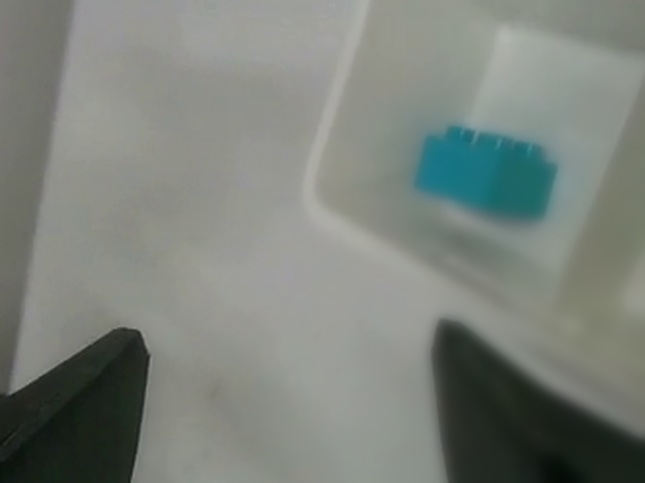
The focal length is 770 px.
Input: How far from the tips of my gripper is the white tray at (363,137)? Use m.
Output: 0.126
